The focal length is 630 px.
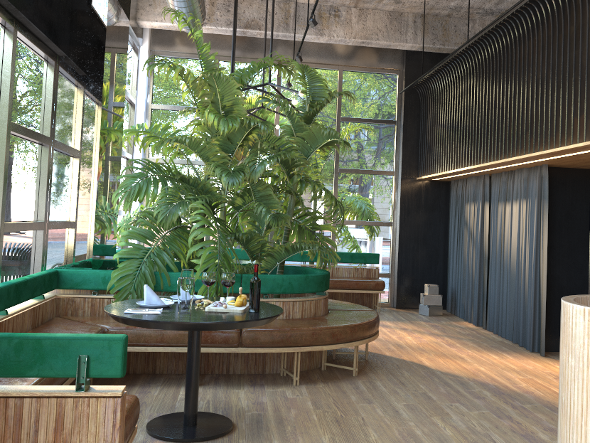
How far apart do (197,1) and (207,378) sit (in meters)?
3.87

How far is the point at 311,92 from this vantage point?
6.31 m

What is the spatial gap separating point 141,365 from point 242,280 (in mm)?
1081

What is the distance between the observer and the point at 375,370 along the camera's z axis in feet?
18.9

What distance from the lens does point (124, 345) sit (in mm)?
2590

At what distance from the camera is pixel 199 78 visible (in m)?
5.77

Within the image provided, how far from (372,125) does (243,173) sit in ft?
15.1

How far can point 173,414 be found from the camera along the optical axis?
426 cm

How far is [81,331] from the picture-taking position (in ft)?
15.3

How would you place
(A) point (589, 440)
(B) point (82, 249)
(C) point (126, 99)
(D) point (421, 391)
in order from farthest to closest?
(C) point (126, 99) > (B) point (82, 249) > (D) point (421, 391) > (A) point (589, 440)

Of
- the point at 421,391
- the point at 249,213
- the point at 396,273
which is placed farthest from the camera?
the point at 396,273

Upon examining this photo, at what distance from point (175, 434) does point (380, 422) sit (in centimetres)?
134

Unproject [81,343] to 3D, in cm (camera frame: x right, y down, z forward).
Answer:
(-83, 48, 257)

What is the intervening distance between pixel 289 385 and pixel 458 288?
15.4 ft

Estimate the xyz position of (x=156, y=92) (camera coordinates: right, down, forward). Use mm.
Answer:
(-2112, -1973, 9680)

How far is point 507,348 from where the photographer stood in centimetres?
690

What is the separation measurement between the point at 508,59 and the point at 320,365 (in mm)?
3750

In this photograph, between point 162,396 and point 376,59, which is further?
point 376,59

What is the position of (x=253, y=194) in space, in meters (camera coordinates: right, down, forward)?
(-0.40, -0.26, 6.15)

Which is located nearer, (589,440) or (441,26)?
(589,440)

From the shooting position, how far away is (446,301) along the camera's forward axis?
9.66 meters

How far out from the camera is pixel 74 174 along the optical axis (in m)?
5.45

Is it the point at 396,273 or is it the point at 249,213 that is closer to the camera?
the point at 249,213
